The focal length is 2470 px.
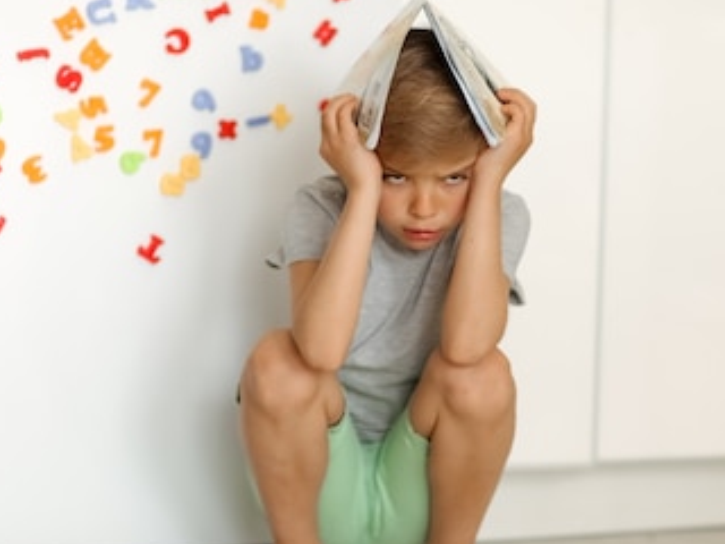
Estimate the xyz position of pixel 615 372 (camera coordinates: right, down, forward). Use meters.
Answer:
(0.33, 0.13, 3.18)

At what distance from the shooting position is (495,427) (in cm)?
271

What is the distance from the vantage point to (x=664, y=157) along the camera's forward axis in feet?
10.5

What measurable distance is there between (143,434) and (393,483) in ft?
1.02

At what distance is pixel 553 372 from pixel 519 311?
9 centimetres

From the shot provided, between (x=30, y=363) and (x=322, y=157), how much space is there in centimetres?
42

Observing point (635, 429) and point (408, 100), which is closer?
point (408, 100)

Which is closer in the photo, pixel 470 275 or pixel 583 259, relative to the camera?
pixel 470 275

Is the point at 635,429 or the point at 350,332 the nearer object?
the point at 350,332

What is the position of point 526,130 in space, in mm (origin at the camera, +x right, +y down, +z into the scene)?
(178, -154, 2682)

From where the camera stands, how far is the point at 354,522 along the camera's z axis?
2.77m

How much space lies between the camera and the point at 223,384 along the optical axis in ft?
9.53

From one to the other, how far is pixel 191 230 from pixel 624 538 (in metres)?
0.76

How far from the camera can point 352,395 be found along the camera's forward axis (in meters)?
2.83

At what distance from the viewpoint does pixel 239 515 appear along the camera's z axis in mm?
2931

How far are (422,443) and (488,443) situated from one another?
74 mm

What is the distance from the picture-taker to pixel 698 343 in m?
3.23

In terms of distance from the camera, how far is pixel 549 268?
3113 millimetres

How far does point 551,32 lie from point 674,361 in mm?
465

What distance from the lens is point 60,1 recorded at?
9.20ft

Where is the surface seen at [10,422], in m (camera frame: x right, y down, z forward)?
(-0.40, 0.17, 2.81)
